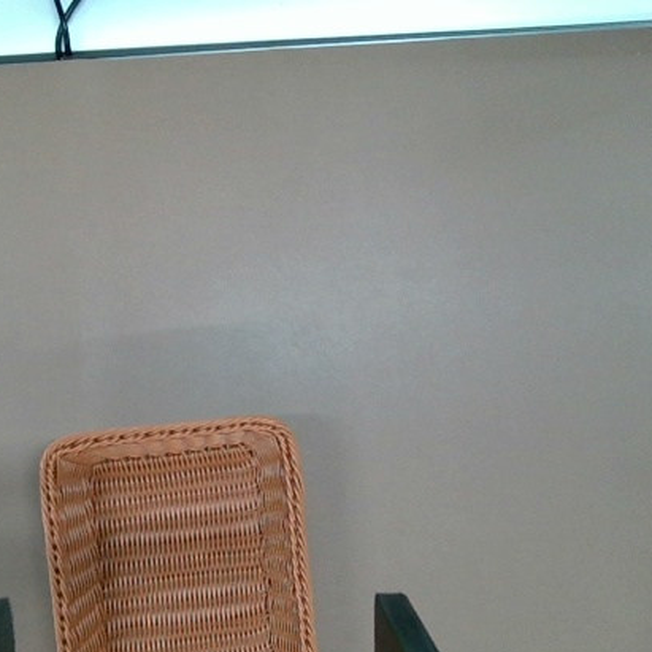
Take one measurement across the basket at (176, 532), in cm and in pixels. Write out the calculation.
Actual span ≈ 24.4 cm
Edge pixels: (54, 608), (310, 585)
Span in pixels = sqrt((310 - 54)^2 + (608 - 585)^2) = 257 px
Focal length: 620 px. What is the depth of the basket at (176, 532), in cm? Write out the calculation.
Distance from the camera = focal length * actual span / span in pixels = 620 * 24.4 / 257 = 58.9 cm
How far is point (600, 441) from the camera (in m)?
0.65
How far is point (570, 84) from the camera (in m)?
0.65
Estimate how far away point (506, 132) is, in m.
0.65
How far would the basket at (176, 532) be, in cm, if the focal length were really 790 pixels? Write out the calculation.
Distance from the camera = focal length * actual span / span in pixels = 790 * 24.4 / 257 = 75.0 cm
